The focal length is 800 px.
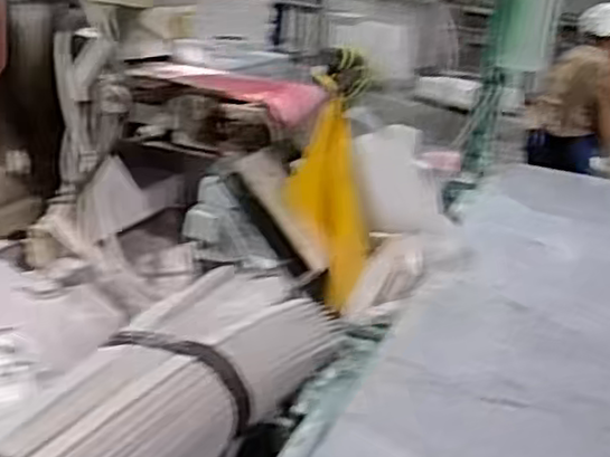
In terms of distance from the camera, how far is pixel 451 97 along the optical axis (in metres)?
2.788

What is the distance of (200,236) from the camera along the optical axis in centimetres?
262.4

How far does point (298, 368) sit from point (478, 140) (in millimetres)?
1550

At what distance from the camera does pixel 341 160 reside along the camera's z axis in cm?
172.4

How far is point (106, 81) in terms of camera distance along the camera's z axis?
9.303ft

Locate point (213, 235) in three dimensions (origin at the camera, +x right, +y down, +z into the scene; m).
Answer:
(-0.291, 0.021, 2.557)

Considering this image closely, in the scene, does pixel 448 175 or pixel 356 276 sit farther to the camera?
pixel 448 175

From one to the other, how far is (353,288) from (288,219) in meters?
0.205

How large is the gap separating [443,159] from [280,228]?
1285 mm

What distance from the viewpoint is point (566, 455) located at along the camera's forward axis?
1093 mm

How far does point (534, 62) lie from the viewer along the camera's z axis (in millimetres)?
2497

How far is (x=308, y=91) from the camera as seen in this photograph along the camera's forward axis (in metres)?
2.776

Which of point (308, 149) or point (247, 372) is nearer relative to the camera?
point (247, 372)

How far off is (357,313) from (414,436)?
0.513m

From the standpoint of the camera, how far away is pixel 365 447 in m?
1.115

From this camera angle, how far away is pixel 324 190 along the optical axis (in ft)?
5.685

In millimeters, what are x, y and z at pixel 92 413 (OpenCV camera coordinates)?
(-340, 298, 1305)

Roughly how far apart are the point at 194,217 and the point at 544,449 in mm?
1659

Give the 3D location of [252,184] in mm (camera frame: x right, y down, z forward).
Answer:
(-109, -91, 1672)

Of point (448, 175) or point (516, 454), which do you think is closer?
point (516, 454)

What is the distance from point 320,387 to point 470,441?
0.301m

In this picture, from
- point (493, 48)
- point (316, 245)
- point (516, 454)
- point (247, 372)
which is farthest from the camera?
point (493, 48)

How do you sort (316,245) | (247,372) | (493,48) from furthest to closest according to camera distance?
1. (493,48)
2. (316,245)
3. (247,372)
